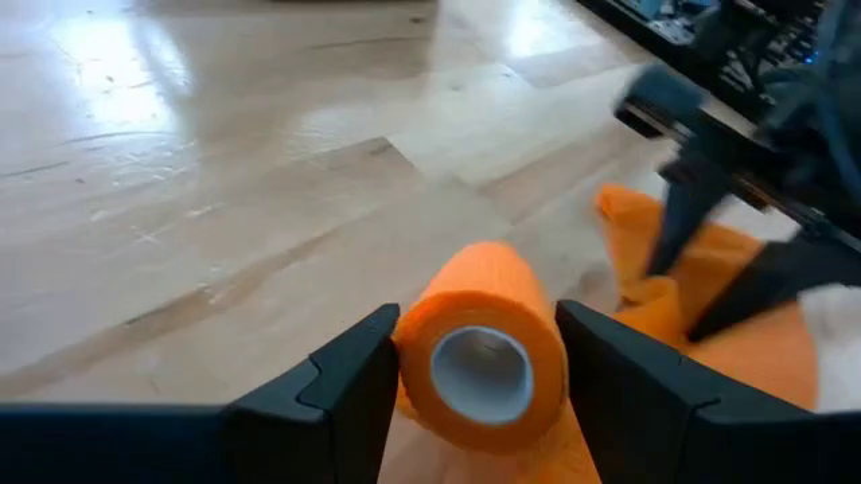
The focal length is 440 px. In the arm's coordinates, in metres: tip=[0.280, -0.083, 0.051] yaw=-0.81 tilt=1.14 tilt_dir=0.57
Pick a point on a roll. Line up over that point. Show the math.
Roll: at (479, 352)
Going straight down, the gripper lands at: (392, 414)
Offset right in the picture ~ -0.004 m
Offset up in the picture ~ -0.014 m (measured parallel to the ground, though from here the point appears above the landing spot)
Picture right, in the arm's axes = (cos(yaw), sin(yaw)) = (cos(-0.81), sin(-0.81)) = (0.689, -0.724)
Picture up, in the arm's axes = (-sin(yaw), cos(yaw)) = (0.724, 0.689)
Move = offset right * picture right + offset up * picture up = -0.004 * (0.689, -0.724) + (-0.014) * (0.724, 0.689) = (-0.013, -0.007) m
New position = tip + move = (0.280, -0.083) + (-0.013, -0.007) = (0.267, -0.090) m
Distance to move = sqrt((-0.013)**2 + (-0.007)**2) = 0.015 m
Lined up before the move (within 0.02 m)? 0.015 < 0.02, so yes
